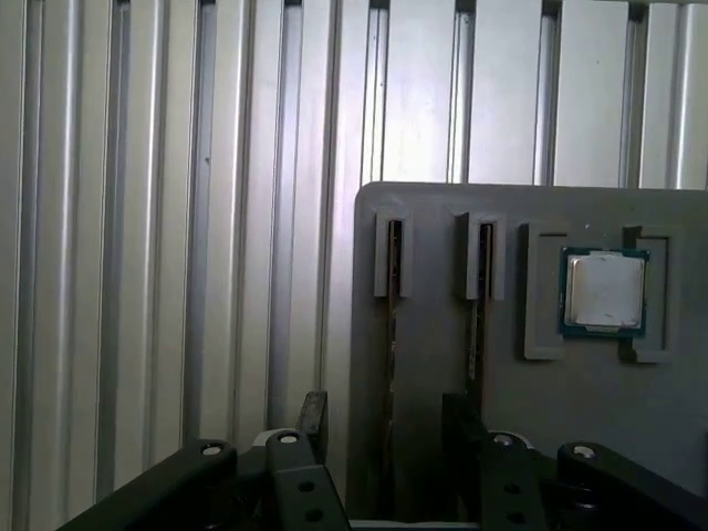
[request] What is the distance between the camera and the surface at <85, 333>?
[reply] 20.3 centimeters
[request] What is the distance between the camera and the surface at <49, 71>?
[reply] 20.1 centimeters
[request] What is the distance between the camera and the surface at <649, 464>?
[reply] 19.3 centimeters
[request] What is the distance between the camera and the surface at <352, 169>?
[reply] 19.9 centimeters
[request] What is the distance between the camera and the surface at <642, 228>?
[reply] 18.0 centimeters
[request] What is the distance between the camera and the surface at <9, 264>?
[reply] 20.3 centimeters
